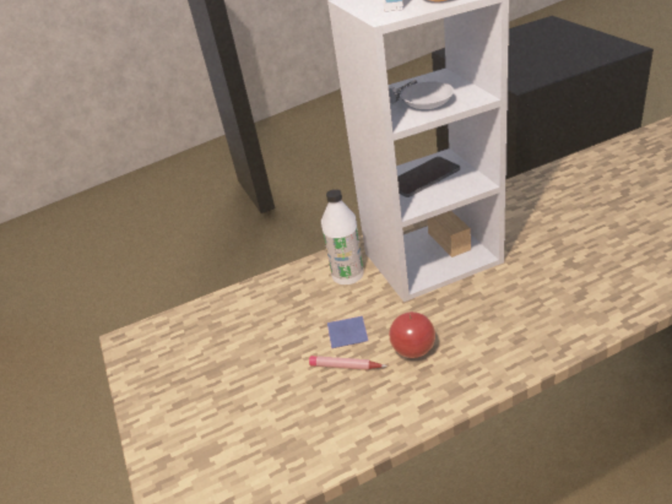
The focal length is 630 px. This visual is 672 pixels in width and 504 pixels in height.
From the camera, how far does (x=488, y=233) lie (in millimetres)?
1286

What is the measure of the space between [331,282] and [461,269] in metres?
0.272

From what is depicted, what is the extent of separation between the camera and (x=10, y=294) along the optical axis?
8.479 ft

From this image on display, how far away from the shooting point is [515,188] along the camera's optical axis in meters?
1.510

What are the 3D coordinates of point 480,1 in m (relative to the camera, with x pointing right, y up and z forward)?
(0.223, 0.387, 0.965)

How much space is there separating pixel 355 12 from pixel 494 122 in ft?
1.044

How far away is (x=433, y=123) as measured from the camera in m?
1.049

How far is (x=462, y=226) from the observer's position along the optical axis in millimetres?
1297

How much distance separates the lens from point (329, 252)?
1.279 m

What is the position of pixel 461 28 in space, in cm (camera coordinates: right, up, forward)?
(22.6, 39.9, 111.8)

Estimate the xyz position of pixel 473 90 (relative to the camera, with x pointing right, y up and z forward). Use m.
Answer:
(0.249, 0.291, 1.123)

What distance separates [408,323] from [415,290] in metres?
0.172

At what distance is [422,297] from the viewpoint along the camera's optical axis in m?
1.245

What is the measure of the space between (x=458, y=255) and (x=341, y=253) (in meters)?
0.251

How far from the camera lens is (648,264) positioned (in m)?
1.223

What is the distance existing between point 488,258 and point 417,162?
0.248m

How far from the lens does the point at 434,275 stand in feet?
4.182

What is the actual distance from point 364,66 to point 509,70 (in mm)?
1520
